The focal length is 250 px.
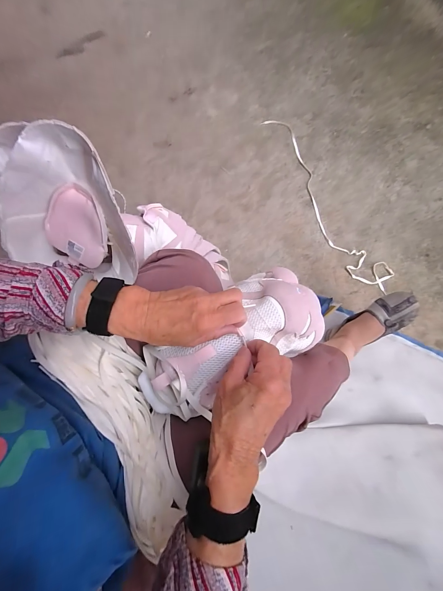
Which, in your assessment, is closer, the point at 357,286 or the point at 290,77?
the point at 357,286

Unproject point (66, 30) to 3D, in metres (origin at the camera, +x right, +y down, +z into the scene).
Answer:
(-0.660, -1.129, 1.066)

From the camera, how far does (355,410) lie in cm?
66.1

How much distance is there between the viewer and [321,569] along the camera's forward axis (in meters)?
0.611

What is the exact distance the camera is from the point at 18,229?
332mm

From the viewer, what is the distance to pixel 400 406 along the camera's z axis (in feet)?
2.154

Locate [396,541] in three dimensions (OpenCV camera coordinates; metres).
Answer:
(0.406, 0.571, 0.580)

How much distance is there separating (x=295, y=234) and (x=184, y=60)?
858 mm

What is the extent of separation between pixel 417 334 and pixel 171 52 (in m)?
1.390

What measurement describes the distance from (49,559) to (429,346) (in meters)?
0.886

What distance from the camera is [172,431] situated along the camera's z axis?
1.107 ft

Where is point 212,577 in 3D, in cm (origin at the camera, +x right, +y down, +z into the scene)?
(-0.7, 21.4, 19.0)

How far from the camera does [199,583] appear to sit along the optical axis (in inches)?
7.44

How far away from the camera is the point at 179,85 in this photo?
0.976 m

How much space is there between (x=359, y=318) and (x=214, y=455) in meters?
0.533

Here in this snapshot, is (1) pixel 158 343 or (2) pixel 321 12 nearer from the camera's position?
(1) pixel 158 343

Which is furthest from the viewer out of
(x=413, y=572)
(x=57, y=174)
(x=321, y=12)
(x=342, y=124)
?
(x=321, y=12)

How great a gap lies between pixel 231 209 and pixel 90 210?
570 millimetres

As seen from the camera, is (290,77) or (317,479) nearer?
(317,479)

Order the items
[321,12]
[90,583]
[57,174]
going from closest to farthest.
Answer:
[90,583] → [57,174] → [321,12]

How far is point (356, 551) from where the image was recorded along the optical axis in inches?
24.23

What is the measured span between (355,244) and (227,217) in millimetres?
408

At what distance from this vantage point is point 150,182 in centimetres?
81.5
